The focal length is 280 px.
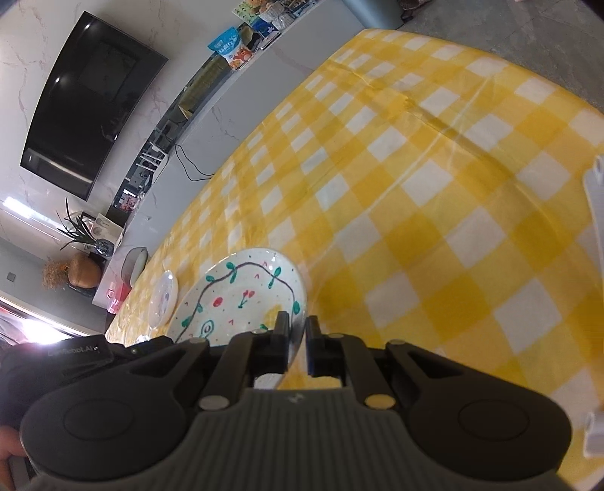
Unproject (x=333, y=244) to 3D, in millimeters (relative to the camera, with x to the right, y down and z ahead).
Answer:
(27, -7, 216)

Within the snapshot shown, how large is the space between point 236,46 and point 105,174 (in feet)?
4.18

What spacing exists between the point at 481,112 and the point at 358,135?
118 millimetres

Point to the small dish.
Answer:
[163, 298]

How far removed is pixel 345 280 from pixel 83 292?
286.4cm

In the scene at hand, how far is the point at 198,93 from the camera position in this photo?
149.2cm

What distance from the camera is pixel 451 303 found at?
137 mm

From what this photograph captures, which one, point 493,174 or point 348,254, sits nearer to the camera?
point 493,174

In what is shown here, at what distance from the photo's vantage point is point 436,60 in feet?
0.68

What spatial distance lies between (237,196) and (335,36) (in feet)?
4.59

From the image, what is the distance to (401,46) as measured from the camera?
0.26m

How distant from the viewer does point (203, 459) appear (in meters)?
0.04

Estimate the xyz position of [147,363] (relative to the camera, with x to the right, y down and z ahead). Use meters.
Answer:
(-0.044, 0.032, 0.070)

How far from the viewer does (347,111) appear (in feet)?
0.90

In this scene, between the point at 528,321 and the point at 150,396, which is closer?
the point at 150,396

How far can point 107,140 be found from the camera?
4.639 feet

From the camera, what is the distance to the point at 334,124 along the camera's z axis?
0.28m

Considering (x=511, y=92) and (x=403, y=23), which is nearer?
(x=511, y=92)
